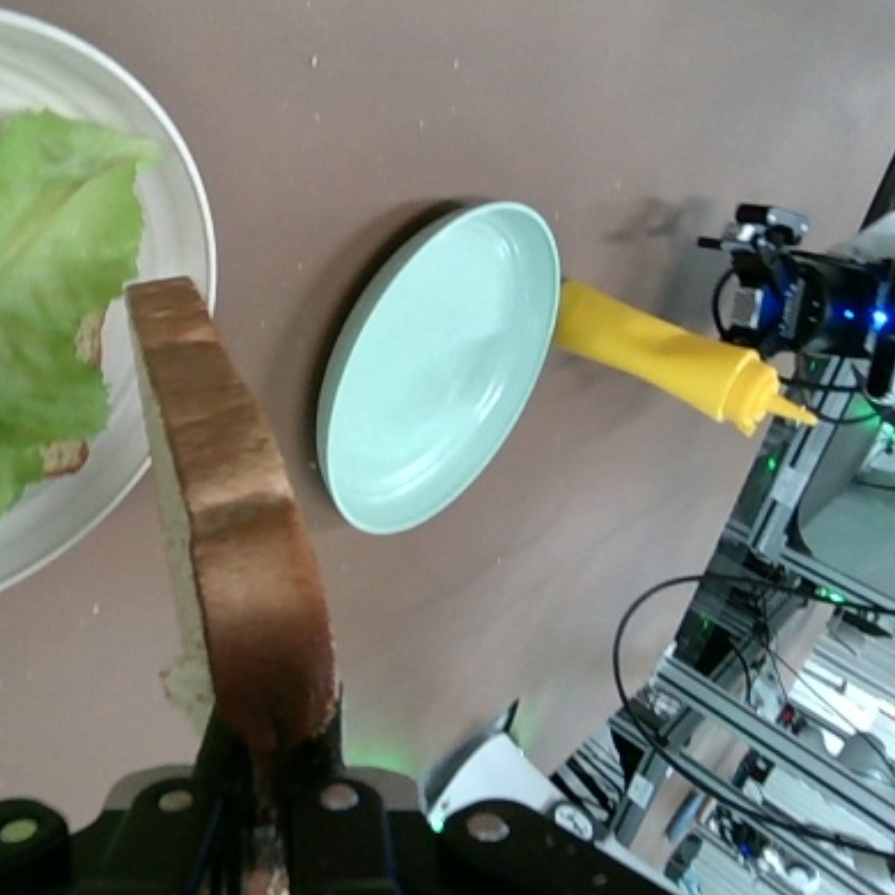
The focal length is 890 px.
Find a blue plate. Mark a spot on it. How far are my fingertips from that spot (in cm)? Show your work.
Where the fingertips would meet: pixel (278, 729), depth ≈ 16.4 cm
Blue plate: pixel (441, 349), depth ≈ 51.0 cm
Ahead = object depth − fingertip depth = 51.0 − 16.4 = 34.6 cm
Right of the fingertips ≈ 7.2 cm
Down from the fingertips ≈ -8.7 cm
Total distance = √(ahead² + right² + down²) = √(34.6² + 7.2² + (-8.7)²) = 36.4 cm
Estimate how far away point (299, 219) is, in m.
0.39
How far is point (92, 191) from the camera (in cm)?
27.1
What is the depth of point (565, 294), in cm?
57.7
